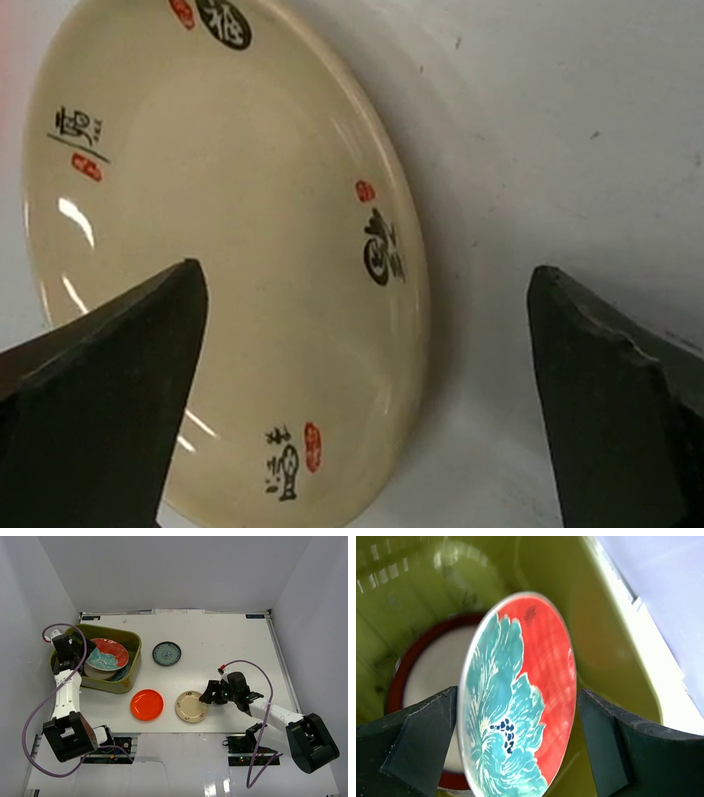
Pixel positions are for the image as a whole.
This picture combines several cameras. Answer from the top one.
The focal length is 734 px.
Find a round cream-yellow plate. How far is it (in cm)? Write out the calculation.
Position in the image: (212, 227)
Opposite edges: (76, 4), (386, 483)
Size in pixels = sqrt((386 - 76)^2 + (483 - 4)^2) = 571 px
True size ≈ 14.6 cm
Distance = focal length * true size / size in pixels = 734 * 14.6 / 571 = 18.8 cm
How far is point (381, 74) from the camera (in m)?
0.164
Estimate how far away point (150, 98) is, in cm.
20.4
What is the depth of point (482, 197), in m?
0.155
